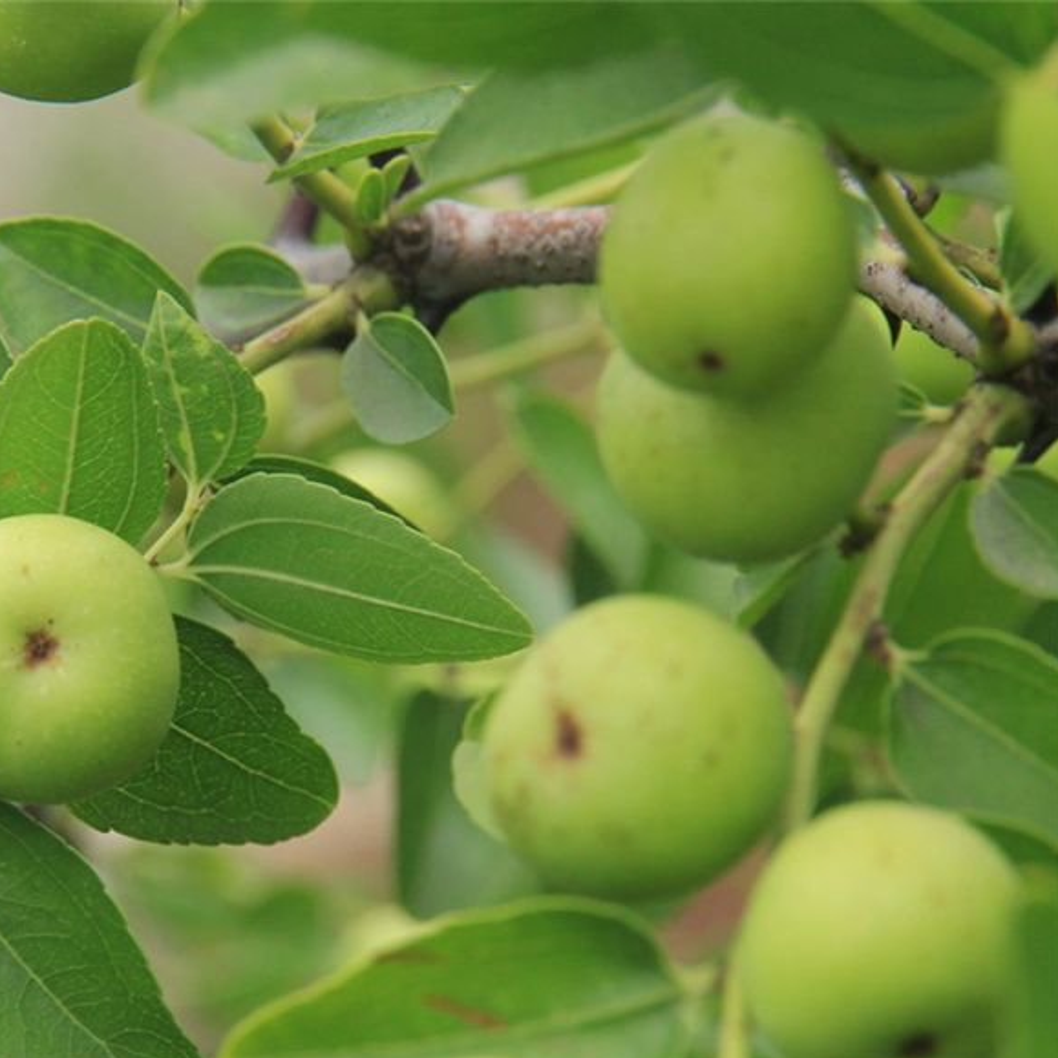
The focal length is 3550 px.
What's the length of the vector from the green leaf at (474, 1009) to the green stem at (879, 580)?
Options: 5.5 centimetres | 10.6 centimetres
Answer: 5.5 centimetres
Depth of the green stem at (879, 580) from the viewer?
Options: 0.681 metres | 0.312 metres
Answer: 0.312 metres
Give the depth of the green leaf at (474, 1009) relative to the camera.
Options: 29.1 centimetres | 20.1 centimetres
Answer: 29.1 centimetres
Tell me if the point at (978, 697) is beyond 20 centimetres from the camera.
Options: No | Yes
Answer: Yes
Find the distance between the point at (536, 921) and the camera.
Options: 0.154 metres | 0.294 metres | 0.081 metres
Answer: 0.294 metres
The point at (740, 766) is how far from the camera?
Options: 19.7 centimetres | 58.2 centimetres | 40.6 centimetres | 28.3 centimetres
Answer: 28.3 centimetres
